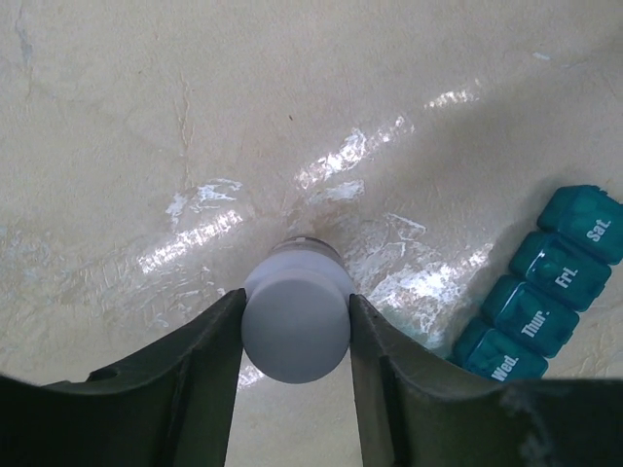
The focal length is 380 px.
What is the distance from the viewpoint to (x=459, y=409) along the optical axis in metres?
0.042

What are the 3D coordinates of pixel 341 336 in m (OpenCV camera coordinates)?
(0.008, 0.034, 0.130)

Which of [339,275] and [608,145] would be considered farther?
[608,145]

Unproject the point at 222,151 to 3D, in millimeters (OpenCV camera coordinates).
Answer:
(-53, -48, 213)

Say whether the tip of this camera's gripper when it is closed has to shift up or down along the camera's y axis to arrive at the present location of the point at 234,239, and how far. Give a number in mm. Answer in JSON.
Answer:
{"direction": "up", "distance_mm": 23}

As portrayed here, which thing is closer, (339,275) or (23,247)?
(339,275)

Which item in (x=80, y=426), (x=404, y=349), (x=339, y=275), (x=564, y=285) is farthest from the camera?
(x=564, y=285)

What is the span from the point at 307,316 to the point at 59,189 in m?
0.178

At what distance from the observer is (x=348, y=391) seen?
0.225 m

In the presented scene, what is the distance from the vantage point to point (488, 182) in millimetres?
211

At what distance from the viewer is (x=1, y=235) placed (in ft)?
0.722

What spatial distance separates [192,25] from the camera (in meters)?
0.207

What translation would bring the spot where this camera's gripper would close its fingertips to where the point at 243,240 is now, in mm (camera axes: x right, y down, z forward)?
(-34, -22, 69)

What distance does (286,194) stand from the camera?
21.4 centimetres

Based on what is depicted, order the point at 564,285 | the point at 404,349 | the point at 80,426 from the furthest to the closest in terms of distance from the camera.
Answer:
the point at 564,285, the point at 404,349, the point at 80,426

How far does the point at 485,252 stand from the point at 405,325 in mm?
62

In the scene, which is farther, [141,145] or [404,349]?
[141,145]

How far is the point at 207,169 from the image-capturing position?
0.214 metres

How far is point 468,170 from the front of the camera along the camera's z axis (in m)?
0.211

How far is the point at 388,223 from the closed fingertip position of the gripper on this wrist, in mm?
88

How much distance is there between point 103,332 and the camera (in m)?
0.224

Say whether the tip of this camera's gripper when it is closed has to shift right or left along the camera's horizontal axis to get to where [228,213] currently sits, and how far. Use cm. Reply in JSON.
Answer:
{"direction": "left", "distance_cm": 4.3}

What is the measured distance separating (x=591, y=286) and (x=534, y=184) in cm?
6.1

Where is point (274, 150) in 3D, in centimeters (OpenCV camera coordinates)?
(-2.4, -4.8, 21.2)

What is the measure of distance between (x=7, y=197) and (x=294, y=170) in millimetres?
168

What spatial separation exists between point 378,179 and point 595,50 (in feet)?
0.445

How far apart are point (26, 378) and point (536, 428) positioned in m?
0.286
